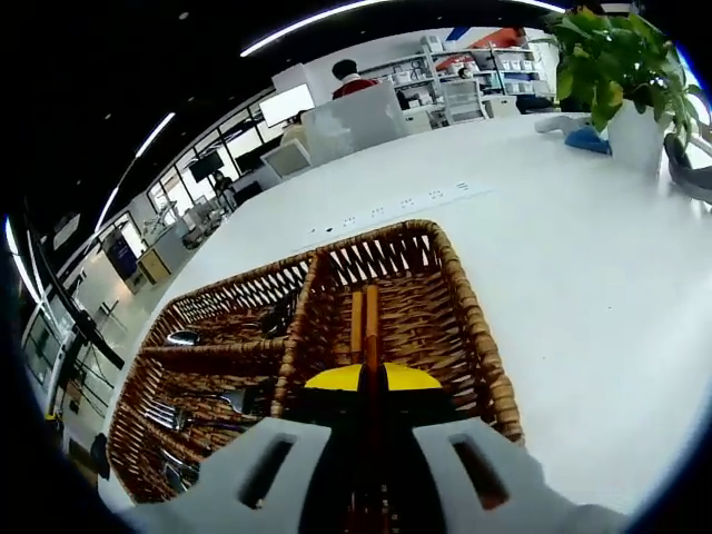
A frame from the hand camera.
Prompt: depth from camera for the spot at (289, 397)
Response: It's 9.7 centimetres away.

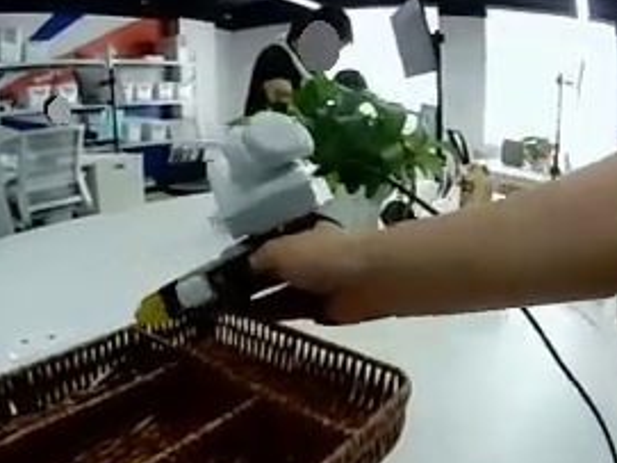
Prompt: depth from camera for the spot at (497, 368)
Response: It's 48.6 centimetres away.

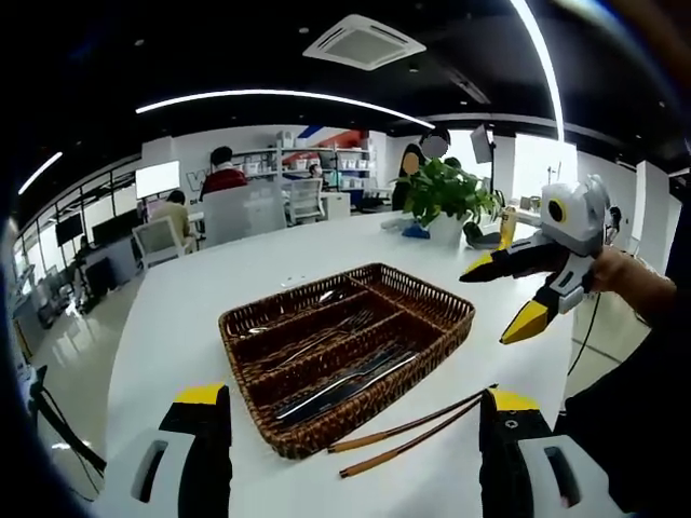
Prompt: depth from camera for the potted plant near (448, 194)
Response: It's 70.6 centimetres away.

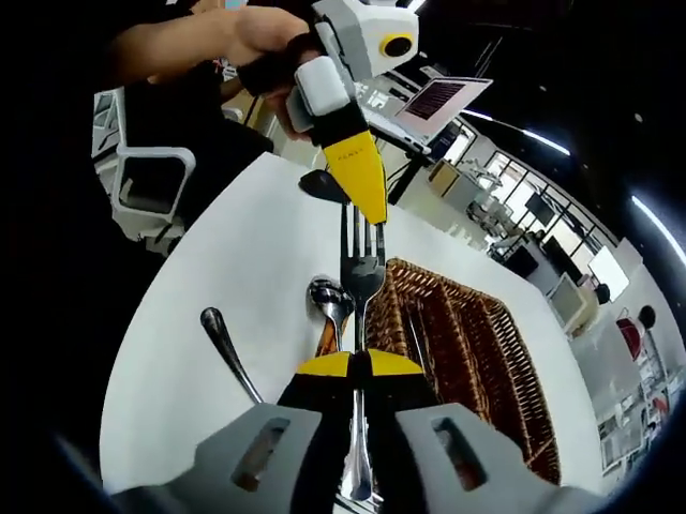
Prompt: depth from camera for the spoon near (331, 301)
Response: It's 21.2 centimetres away.

